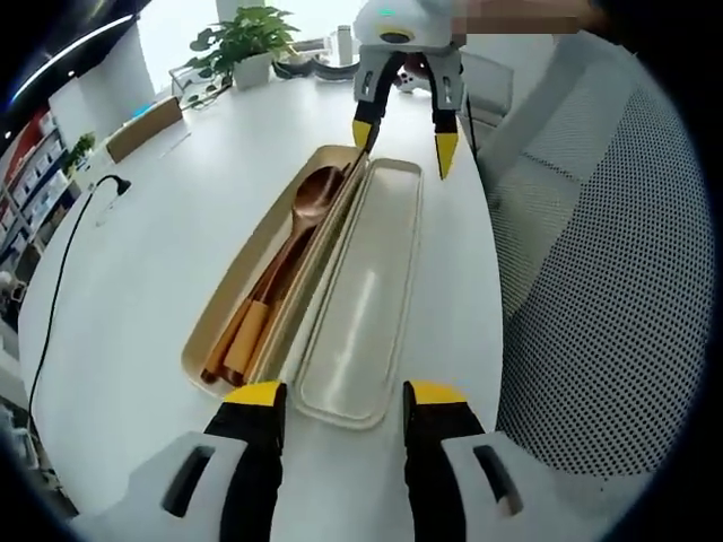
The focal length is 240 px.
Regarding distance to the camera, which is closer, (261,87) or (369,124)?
(369,124)

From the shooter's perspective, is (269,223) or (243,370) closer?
(243,370)

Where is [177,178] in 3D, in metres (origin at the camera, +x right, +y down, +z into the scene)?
(-0.264, -0.142, 0.272)

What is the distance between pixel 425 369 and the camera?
129 mm

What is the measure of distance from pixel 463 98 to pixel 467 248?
0.446 ft

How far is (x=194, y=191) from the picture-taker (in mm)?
244

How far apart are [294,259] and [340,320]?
5.3 cm

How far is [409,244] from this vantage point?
18.0 centimetres

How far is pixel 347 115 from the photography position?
1.109ft

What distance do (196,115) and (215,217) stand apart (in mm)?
635

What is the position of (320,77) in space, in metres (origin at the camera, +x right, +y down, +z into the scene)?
(-0.093, -0.571, 0.524)

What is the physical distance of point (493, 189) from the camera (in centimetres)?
23.6

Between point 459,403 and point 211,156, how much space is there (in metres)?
0.413

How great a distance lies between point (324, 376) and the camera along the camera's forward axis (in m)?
0.129

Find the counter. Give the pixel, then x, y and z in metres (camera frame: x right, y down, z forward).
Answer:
(148, 271), at (-0.206, -0.001, 0.178)

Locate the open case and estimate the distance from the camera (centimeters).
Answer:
(226,296), 14.4 centimeters

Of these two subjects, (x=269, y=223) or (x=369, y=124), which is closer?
(x=269, y=223)

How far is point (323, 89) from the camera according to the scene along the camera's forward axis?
1.540ft

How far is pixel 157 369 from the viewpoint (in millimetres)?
126
